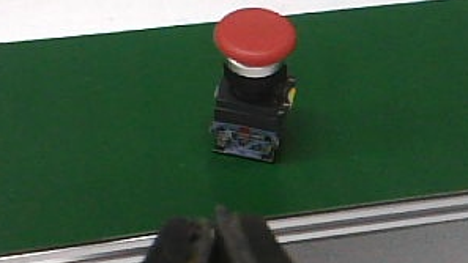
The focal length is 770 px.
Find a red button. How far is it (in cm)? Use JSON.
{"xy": [254, 38], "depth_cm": 34.8}
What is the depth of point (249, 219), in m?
0.117
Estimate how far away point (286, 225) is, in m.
0.373
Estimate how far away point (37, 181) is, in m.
0.385
